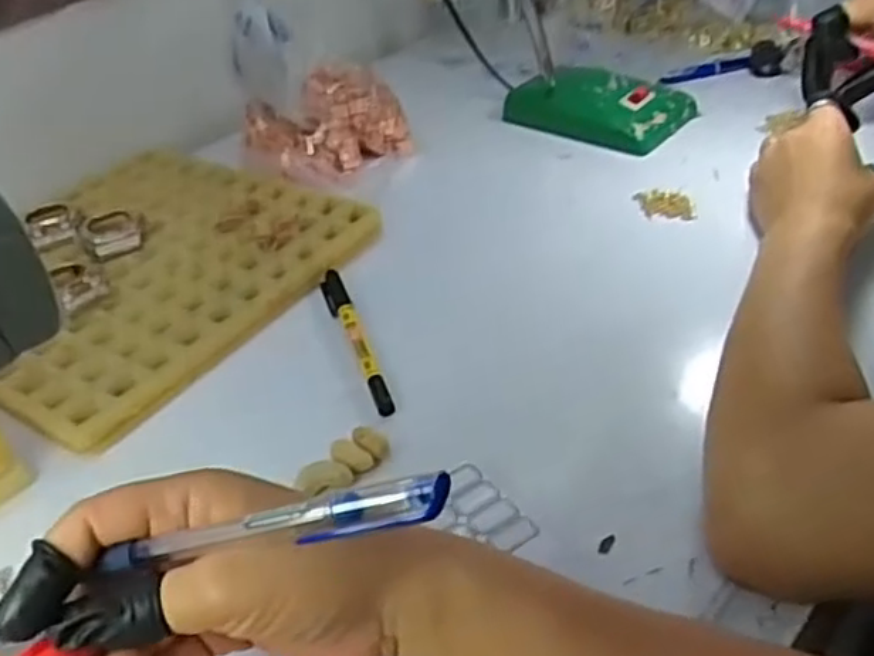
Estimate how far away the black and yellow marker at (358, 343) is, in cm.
53.0
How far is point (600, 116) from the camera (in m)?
0.716
